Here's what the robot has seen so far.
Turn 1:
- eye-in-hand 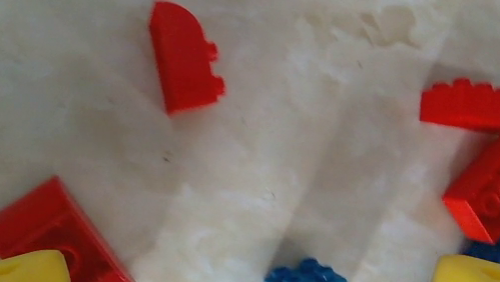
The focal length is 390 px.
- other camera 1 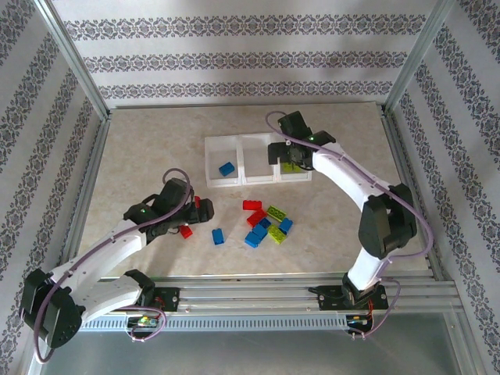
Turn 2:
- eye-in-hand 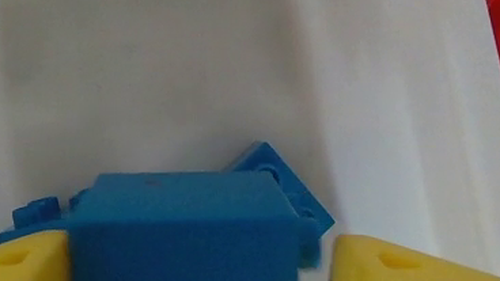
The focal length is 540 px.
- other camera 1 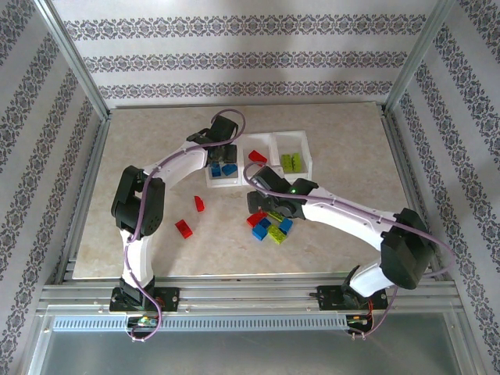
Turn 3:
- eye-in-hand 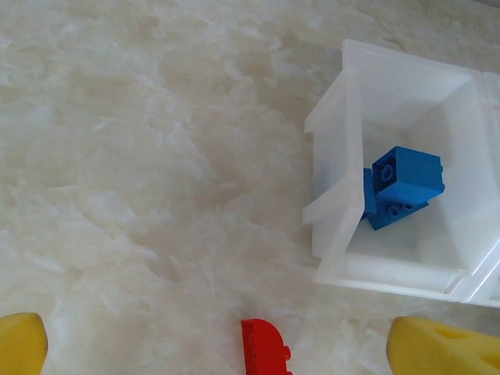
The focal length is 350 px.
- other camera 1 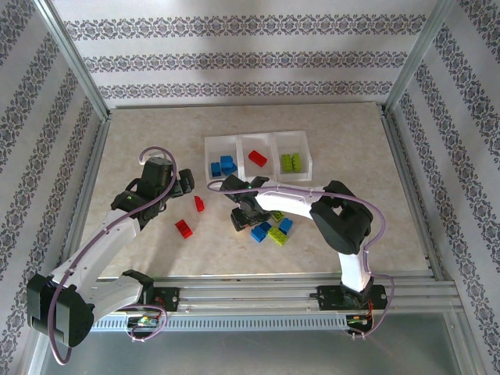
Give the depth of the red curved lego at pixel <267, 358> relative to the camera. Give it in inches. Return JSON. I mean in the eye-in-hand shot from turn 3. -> {"answer_in": 8.7}
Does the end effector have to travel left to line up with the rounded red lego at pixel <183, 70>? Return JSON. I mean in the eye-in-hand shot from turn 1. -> {"answer": true}
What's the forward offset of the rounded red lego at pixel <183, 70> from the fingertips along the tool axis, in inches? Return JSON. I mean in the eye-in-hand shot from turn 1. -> {"answer_in": 3.7}
